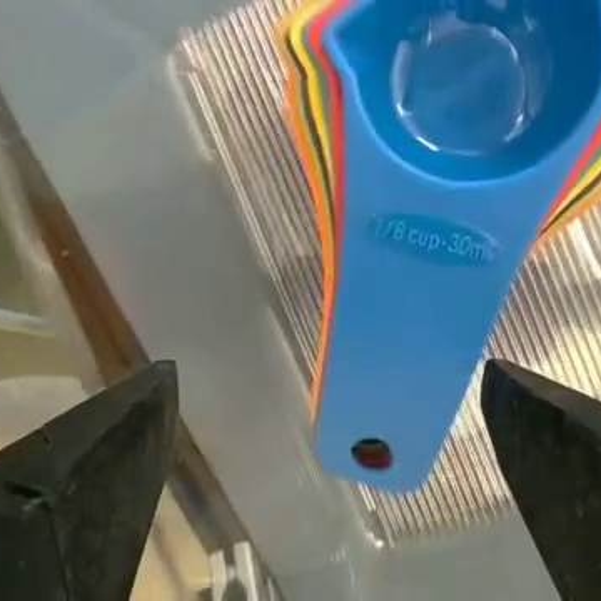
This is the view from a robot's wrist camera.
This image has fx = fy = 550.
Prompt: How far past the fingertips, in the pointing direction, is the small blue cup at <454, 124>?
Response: Estimated 8 mm.

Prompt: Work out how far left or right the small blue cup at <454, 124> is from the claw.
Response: Approximately 18 mm to the right.

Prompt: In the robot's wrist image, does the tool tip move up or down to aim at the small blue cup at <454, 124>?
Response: In the picture, up.

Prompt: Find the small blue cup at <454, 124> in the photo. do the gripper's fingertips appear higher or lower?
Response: The gripper's fingertips are lower in the photo.

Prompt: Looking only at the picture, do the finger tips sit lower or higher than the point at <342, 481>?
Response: The finger tips are higher in the picture.

